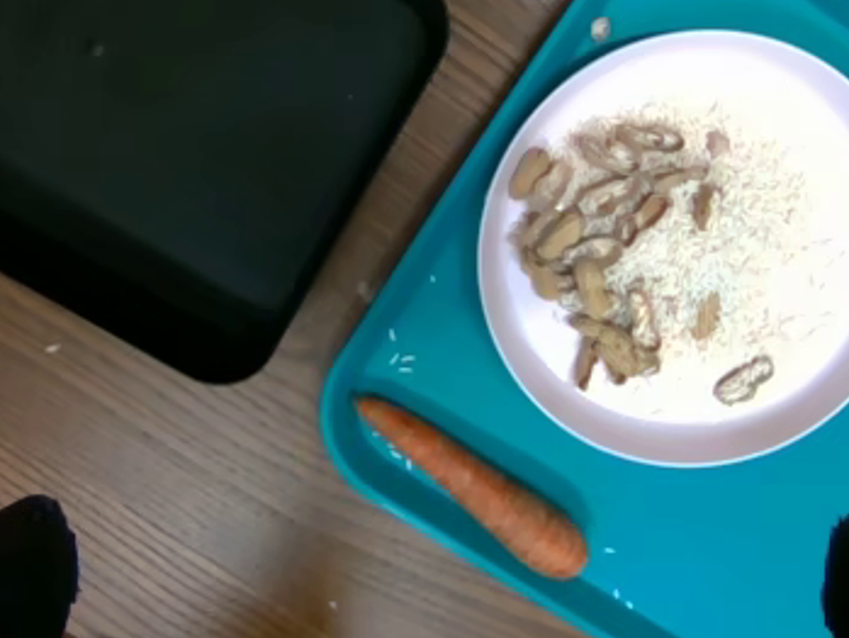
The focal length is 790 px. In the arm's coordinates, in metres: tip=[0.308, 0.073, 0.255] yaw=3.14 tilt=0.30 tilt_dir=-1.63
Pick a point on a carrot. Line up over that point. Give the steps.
Carrot: at (475, 485)
Going straight down, the gripper lands at: (442, 249)
Gap right in the image ~ 0.015 m
Gap up in the image ~ -0.103 m
Image right, in the arm's axes = (cos(yaw), sin(yaw)) = (cos(3.14), sin(3.14)) = (-1.000, 0.002)
Image up, in the arm's axes = (-sin(yaw), cos(yaw)) = (-0.002, -1.000)
Move = gap right * image right + gap up * image up = 0.015 * (-1.000, 0.002) + (-0.103) * (-0.002, -1.000) = (-0.015, 0.103) m
Goal = tip + move = (0.308, 0.073) + (-0.015, 0.103) = (0.293, 0.176) m
Distance to move = sqrt((-0.015)**2 + 0.103**2) = 0.104 m
Lined up already (within 0.02 m)? 0.104 >= 0.02, so no
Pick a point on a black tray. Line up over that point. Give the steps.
Black tray: at (59, 42)
Going straight down, the gripper lands at: (442, 249)
Gap right in the image ~ -0.165 m
Gap up in the image ~ 0.088 m
Image right, in the arm's axes = (cos(yaw), sin(yaw)) = (cos(3.14), sin(3.14)) = (-1.000, 0.002)
Image up, in the arm's axes = (-sin(yaw), cos(yaw)) = (-0.002, -1.000)
Move = gap right * image right + gap up * image up = -0.165 * (-1.000, 0.002) + 0.088 * (-0.002, -1.000) = (0.165, -0.088) m
Goal = tip + move = (0.308, 0.073) + (0.165, -0.088) = (0.473, -0.015) m
Distance to move = sqrt(0.165**2 + (-0.088)**2) = 0.187 m
Lined up already (within 0.02 m)? 0.187 >= 0.02, so no
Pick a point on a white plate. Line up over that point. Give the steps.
White plate: at (816, 286)
Going straight down, the gripper lands at: (442, 249)
Gap right in the image ~ 0.165 m
Gap up in the image ~ -0.014 m
Image right, in the arm's axes = (cos(yaw), sin(yaw)) = (cos(3.14), sin(3.14)) = (-1.000, 0.002)
Image up, in the arm's axes = (-sin(yaw), cos(yaw)) = (-0.002, -1.000)
Move = gap right * image right + gap up * image up = 0.165 * (-1.000, 0.002) + (-0.014) * (-0.002, -1.000) = (-0.165, 0.014) m
Goal = tip + move = (0.308, 0.073) + (-0.165, 0.014) = (0.143, 0.087) m
Distance to move = sqrt((-0.165)**2 + 0.014**2) = 0.166 m
Lined up already (within 0.02 m)? 0.166 >= 0.02, so no
